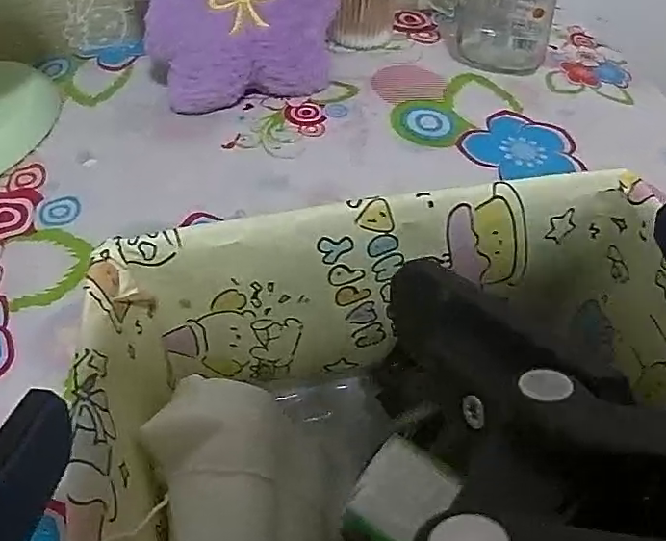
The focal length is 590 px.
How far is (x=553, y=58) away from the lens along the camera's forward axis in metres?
0.462

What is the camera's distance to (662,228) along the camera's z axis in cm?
14.4

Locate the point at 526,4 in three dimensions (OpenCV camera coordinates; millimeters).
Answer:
(147, -193, 390)

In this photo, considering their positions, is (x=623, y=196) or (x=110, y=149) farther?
(x=110, y=149)

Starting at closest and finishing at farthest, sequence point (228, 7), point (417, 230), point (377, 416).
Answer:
point (417, 230) < point (377, 416) < point (228, 7)

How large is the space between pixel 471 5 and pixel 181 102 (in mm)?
228

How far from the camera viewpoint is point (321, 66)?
39.8 cm

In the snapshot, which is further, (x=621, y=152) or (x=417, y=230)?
(x=621, y=152)

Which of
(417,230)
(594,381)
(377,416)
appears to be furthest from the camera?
(377,416)

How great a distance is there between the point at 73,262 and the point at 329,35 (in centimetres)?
28.5

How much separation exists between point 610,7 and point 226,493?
64.8 centimetres

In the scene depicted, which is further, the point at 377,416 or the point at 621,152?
the point at 621,152

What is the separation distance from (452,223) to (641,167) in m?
0.247

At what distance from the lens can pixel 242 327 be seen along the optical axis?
0.656 ft

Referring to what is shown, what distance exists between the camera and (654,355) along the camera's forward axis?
189 mm

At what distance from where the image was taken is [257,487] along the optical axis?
15.3cm

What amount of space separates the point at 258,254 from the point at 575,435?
127mm

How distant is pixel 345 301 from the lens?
20.3cm

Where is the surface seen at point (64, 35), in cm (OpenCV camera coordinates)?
(-23.4, -20.5, 45.1)

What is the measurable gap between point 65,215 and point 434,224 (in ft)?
0.755

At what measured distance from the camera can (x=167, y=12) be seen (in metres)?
0.354

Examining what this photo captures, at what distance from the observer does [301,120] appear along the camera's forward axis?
386 mm

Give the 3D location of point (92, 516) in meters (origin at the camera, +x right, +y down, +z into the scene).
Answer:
(-0.052, 0.056, 0.116)
